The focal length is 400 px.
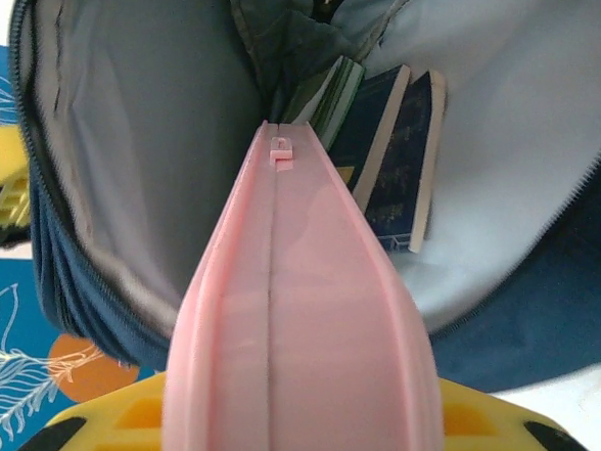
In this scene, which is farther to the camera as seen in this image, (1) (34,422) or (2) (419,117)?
(1) (34,422)

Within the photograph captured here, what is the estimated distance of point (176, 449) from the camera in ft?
0.168

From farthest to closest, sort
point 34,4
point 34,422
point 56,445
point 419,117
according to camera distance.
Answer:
point 34,422, point 419,117, point 34,4, point 56,445

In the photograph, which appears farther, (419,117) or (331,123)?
(331,123)

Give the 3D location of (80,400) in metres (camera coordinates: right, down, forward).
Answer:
(-0.404, 0.320, 0.722)

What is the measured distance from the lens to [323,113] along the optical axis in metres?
0.352

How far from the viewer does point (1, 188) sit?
0.210m

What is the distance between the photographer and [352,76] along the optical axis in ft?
1.111

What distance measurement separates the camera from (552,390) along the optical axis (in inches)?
8.98

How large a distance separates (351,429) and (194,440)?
0.066 feet

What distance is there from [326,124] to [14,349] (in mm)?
712

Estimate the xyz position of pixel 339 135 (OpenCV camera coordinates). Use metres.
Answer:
(0.034, -0.077, 0.345)

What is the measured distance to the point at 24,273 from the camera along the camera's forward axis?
75.0 centimetres

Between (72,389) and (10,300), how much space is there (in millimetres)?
199

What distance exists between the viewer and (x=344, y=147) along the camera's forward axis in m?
0.329

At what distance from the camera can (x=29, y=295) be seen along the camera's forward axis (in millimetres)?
743

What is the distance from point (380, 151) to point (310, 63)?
0.480 ft
